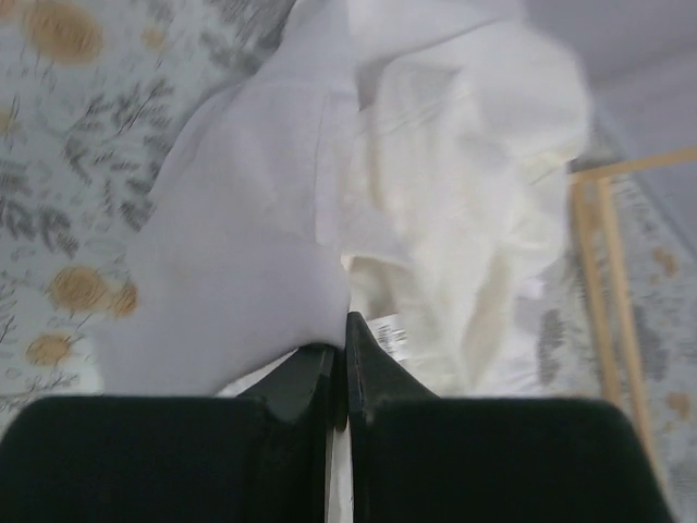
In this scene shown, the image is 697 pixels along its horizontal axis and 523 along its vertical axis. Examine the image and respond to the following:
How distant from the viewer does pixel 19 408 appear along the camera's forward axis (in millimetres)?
244

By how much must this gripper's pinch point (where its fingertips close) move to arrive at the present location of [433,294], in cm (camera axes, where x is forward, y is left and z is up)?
(13.9, -6.0, 0.0)

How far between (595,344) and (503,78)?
1.178 ft

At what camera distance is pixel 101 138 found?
0.270m

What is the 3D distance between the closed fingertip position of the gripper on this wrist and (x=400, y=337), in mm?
149

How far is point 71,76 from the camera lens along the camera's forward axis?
0.263 metres

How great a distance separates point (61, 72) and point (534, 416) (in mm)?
327

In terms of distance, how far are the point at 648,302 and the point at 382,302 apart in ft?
1.693

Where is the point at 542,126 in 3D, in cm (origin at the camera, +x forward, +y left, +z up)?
(35.9, -16.4, 12.0)

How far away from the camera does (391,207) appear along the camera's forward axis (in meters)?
0.275

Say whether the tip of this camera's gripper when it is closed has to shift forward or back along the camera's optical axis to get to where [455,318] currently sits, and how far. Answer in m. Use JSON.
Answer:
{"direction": "forward", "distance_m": 0.151}

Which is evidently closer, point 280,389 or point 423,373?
point 280,389

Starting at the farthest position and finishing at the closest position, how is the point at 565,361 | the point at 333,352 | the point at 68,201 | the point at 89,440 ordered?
1. the point at 565,361
2. the point at 68,201
3. the point at 333,352
4. the point at 89,440

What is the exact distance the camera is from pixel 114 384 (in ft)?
0.835

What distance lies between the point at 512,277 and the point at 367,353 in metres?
0.318

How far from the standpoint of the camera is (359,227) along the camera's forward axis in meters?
0.264

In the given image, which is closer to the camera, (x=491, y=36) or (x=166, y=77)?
(x=166, y=77)

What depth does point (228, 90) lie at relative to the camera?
1.017 feet

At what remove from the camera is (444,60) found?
1.142ft

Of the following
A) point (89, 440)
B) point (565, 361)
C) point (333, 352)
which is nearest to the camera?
point (89, 440)

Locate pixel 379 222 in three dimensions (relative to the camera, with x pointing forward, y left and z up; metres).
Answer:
(0.267, -0.018, 0.028)

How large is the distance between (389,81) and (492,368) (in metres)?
0.235

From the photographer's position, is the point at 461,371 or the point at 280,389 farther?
the point at 461,371

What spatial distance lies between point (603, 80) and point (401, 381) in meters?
0.604

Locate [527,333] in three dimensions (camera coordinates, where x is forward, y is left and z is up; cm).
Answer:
(47.0, -19.7, -7.4)

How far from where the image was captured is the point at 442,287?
0.957 ft

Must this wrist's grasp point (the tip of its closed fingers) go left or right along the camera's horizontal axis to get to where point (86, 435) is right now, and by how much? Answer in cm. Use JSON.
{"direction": "left", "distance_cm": 1.7}
